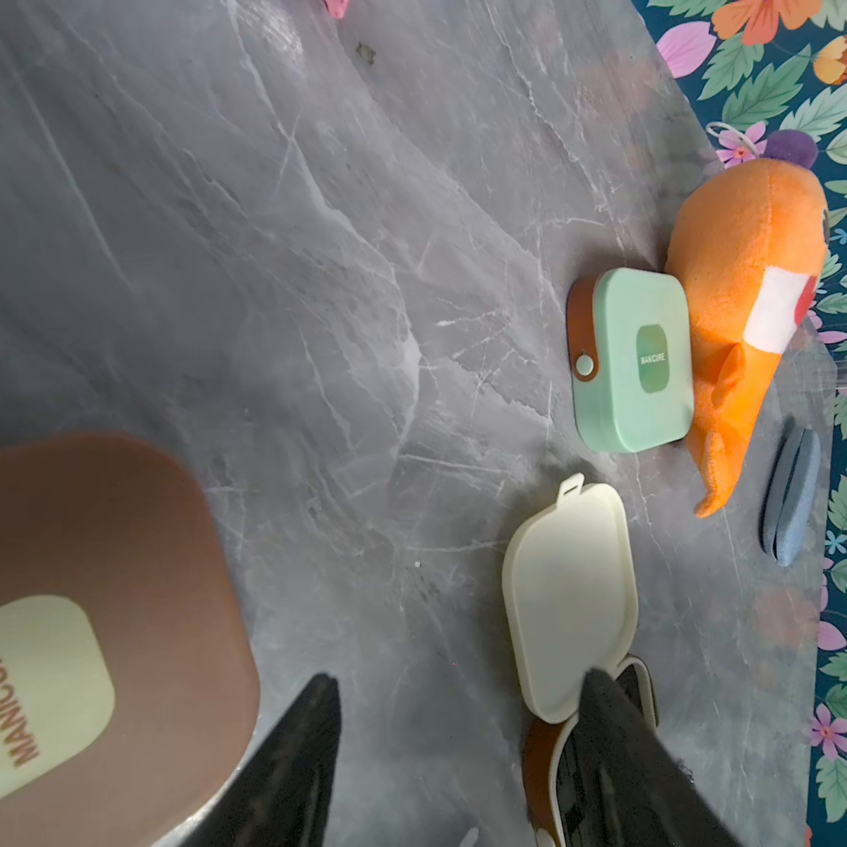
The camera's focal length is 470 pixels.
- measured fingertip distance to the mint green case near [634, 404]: 9 inches
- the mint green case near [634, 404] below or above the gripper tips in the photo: above
